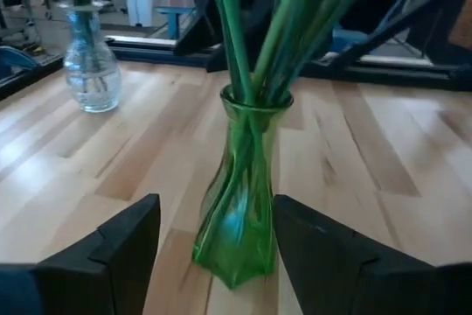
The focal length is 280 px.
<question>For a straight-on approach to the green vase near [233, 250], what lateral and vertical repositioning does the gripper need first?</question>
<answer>0.016 m right / 0.065 m down</answer>
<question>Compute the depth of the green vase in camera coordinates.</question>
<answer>around 0.187 m</answer>
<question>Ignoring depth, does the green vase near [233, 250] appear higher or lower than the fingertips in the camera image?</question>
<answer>lower</answer>
